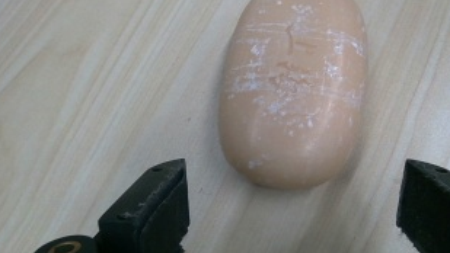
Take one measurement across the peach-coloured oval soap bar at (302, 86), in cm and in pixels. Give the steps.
Real size ≈ 5.5 cm
Opposite edges: (224, 76), (363, 95)
Apparent size = sqrt((363 - 224)^2 + (95 - 76)^2) = 140 px
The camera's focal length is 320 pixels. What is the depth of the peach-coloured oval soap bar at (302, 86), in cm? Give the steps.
Depth = focal length * real size / apparent size = 320 * 5.5 / 140 = 12.6 cm
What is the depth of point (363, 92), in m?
0.126
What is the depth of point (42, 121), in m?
0.150
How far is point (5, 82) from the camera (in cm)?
15.5
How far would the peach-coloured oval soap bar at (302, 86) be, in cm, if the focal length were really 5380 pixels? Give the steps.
Depth = focal length * real size / apparent size = 5380 * 5.5 / 140 = 211.4 cm
